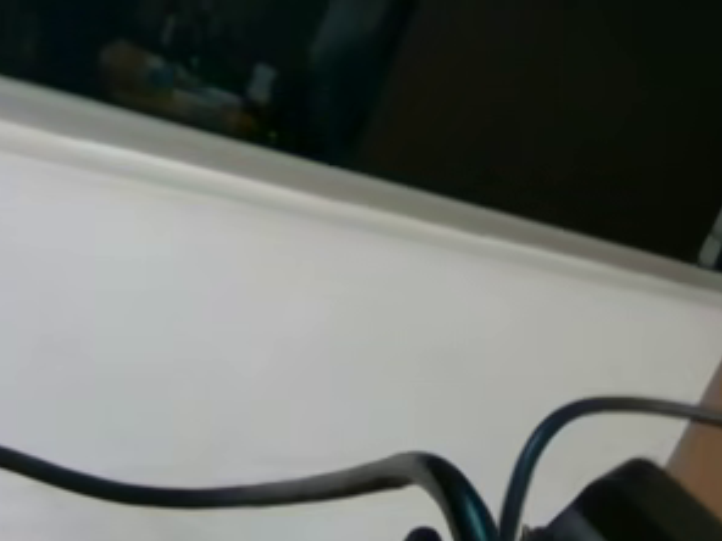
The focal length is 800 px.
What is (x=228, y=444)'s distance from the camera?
590mm

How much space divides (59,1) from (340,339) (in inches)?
11.03

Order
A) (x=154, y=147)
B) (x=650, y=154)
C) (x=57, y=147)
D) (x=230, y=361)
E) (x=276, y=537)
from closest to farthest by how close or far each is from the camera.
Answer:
1. (x=57, y=147)
2. (x=154, y=147)
3. (x=230, y=361)
4. (x=276, y=537)
5. (x=650, y=154)

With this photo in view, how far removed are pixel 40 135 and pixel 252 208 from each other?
0.125m

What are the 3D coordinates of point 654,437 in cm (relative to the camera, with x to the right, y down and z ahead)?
(36.6, 20.9, 94.1)

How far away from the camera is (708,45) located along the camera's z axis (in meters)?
0.754

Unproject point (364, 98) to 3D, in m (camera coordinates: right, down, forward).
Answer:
(0.005, -0.126, 0.596)

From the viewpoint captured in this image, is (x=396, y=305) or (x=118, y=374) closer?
(x=118, y=374)

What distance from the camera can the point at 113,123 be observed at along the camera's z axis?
47.0 centimetres

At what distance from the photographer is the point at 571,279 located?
708mm

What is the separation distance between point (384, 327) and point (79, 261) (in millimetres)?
230

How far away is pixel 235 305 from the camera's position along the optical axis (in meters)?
0.540

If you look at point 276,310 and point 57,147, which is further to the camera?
point 276,310

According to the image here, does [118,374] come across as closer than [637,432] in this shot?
Yes

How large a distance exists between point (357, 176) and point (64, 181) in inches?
7.69

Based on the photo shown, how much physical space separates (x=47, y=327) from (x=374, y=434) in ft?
0.922

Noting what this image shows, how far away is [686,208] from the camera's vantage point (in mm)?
845

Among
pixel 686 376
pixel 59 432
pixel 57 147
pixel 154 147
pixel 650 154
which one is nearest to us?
pixel 57 147

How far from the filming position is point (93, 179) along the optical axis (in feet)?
1.508

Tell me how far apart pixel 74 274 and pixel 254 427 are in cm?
18.3

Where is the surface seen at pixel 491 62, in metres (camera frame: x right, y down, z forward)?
(0.107, -0.169, 0.639)

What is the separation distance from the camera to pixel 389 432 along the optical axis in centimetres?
67.3

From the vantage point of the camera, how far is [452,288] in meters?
0.634
